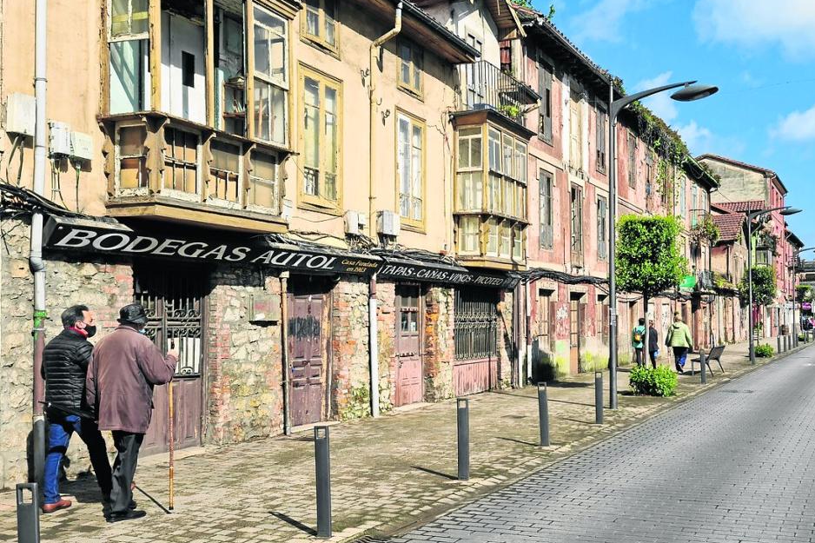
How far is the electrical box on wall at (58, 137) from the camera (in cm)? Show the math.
Opposite edges: (60, 122), (60, 155)
True size ≈ 35.7 cm
Apparent size = 155 − 122 = 33 px
Focal length ≈ 790 px
Distance from the camera = focal length × true size / apparent size = 790 × 35.7 / 33 = 854.6 cm
